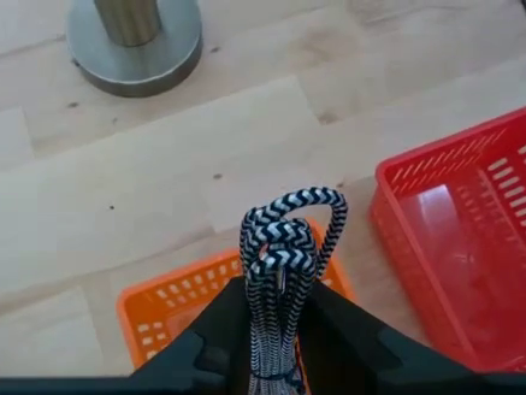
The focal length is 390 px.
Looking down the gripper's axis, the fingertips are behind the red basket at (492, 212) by 0.157 m.
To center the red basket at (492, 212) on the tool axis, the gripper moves 0.168 m to the right and 0.030 m down.
